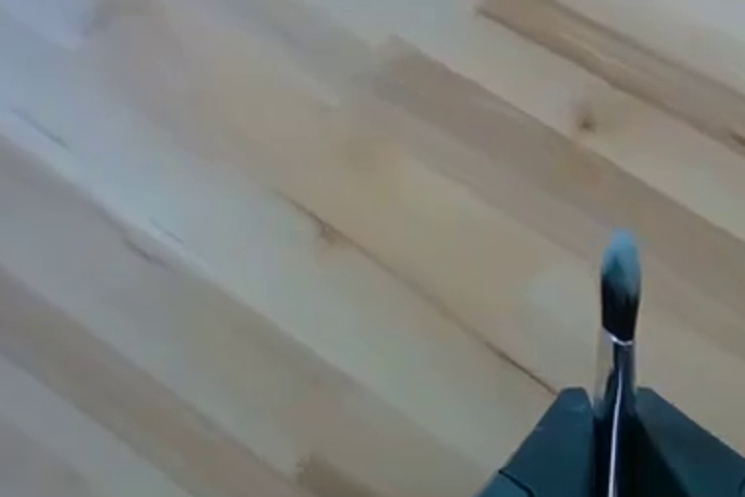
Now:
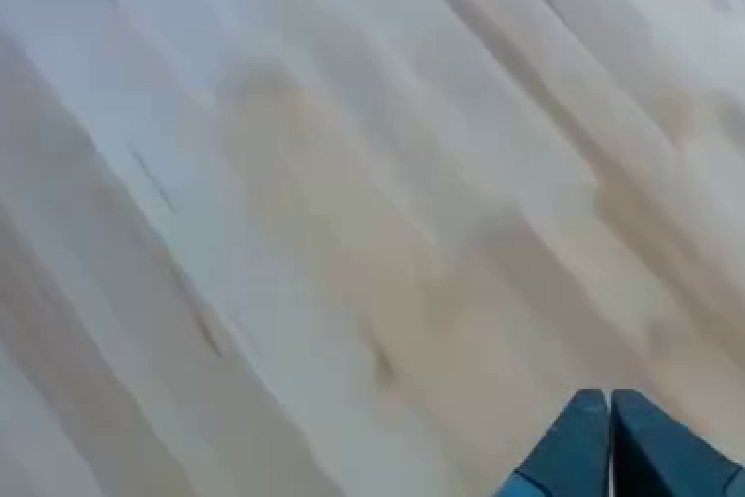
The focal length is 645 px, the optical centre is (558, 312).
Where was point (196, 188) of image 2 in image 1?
[87, 123]
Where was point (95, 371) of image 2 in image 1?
[48, 320]
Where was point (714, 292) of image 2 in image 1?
[629, 56]
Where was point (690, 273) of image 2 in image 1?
[600, 45]
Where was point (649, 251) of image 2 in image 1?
[551, 38]
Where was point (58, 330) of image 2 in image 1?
[1, 294]
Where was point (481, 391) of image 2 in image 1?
[424, 221]
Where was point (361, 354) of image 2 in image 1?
[296, 224]
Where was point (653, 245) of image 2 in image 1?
[554, 31]
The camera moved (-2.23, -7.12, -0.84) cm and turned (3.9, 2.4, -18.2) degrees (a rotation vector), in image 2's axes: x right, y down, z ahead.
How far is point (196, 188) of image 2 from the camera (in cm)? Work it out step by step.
Match in image 1: (87, 123)
Lens distortion: small
Without the rotation = (87, 123) rotated by (-3.9, -2.4, 18.2) degrees = (135, 23)
Parallax in y = 23 - 188 = -165 px
Pixels from centre = 23 - 312 = -289 px
Depth = (focal length · move down - pixels from centre · move ahead) / parallax = (645 · (-7.12) - (-289) · (-0.84)) / (-165) = (-4592.4 - 242.76) / (-165) = -4835.16 / (-165) = 29.3 cm
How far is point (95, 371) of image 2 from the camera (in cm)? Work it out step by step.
Match in image 1: (48, 320)
Lens distortion: small
Without the rotation = (48, 320) rotated by (-3.9, -2.4, 18.2) degrees = (23, 195)
Parallax in y = 195 - 371 = -176 px
Pixels from centre = 195 - 312 = -117 px
Depth = (focal length · move down - pixels from centre · move ahead) / parallax = (645 · (-7.12) - (-117) · (-0.84)) / (-176) = (-4592.4 - 98.28) / (-176) = -4690.68 / (-176) = 26.7 cm
